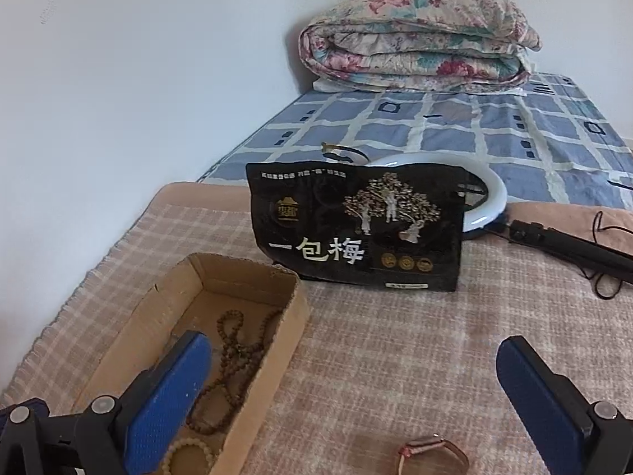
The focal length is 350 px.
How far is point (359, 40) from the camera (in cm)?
94.4
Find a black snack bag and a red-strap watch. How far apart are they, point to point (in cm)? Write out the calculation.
Black snack bag: pixel (356, 233), depth ~ 37.2 cm
Red-strap watch: pixel (429, 466), depth ~ 23.5 cm
Gap across the image ~ 20.3 cm
Depth gap = 37.2 - 23.5 = 13.7 cm
Total distance = sqrt(gap across the image**2 + depth gap**2) = sqrt(20.3**2 + 13.7**2) = 24.5 cm
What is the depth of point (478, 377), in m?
0.293
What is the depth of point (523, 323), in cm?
33.0
